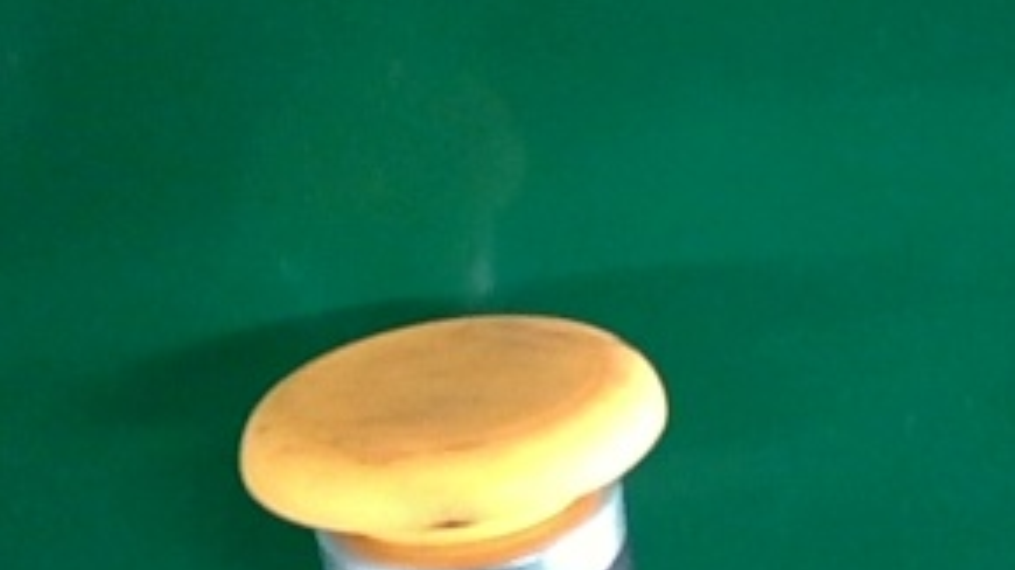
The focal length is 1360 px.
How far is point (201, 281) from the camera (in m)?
0.148
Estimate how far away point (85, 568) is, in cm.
16.0
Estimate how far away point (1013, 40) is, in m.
0.157
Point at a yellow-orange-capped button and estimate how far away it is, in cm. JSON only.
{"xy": [428, 438], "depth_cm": 12.3}
